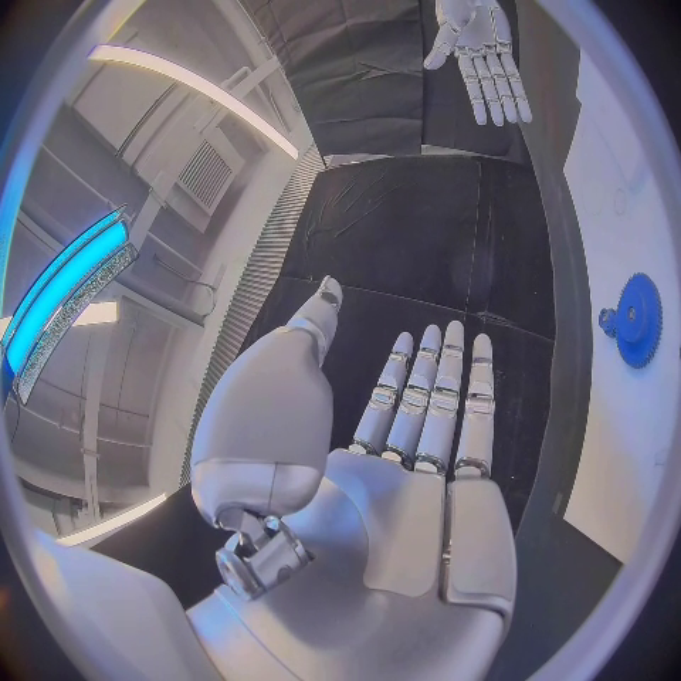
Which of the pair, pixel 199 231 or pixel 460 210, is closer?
pixel 460 210

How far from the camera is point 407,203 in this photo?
0.871 meters

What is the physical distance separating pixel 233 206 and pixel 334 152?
4.467 ft

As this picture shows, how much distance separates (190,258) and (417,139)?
223.5 cm

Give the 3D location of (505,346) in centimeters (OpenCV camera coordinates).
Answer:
(63.1, 1.7, 59.1)

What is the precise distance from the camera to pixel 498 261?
24.60 inches

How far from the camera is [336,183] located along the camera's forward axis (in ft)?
3.955

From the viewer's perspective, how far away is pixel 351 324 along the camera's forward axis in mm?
856

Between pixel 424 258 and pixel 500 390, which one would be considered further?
pixel 424 258

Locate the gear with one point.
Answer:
(639, 319)

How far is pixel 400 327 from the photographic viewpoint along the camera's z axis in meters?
0.746

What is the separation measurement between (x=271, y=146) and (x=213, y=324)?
74.02 inches

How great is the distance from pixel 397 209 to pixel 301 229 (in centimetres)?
70.6

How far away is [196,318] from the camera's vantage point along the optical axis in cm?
143.8

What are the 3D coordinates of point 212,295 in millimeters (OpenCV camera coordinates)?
(-1239, -345, 1547)

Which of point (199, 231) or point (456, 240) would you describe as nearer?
point (456, 240)

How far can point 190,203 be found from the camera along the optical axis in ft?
4.543

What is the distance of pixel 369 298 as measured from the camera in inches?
33.54
